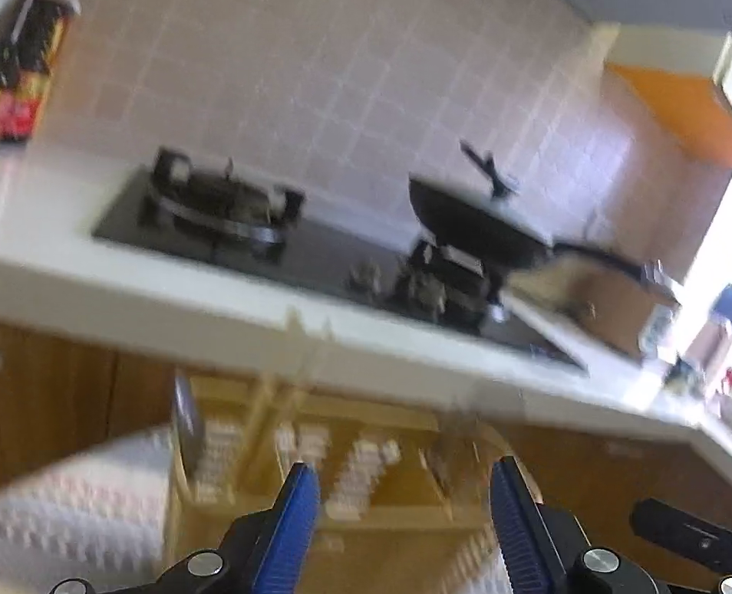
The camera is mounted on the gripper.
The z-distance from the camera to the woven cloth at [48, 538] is 8.8 inches.
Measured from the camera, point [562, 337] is 35.8 inches away.
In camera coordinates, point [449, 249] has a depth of 33.0 inches.
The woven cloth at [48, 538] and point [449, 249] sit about 29.5 inches from each other.
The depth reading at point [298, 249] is 24.9 inches.
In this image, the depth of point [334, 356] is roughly 16.5 inches.
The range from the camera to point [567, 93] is 41.7 inches.
